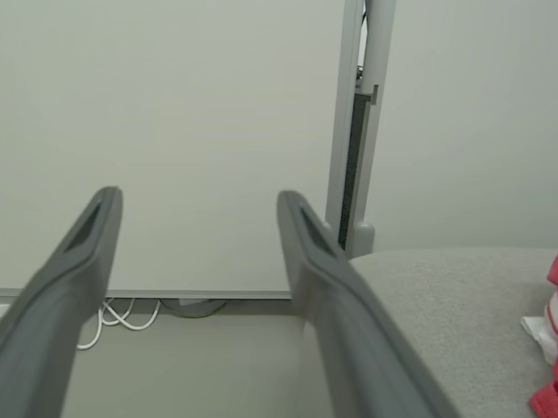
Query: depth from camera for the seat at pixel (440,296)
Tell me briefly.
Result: 41.7 cm.
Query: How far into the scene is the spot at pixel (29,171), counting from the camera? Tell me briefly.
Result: 66.9 cm.
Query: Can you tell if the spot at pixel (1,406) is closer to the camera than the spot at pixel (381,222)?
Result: yes
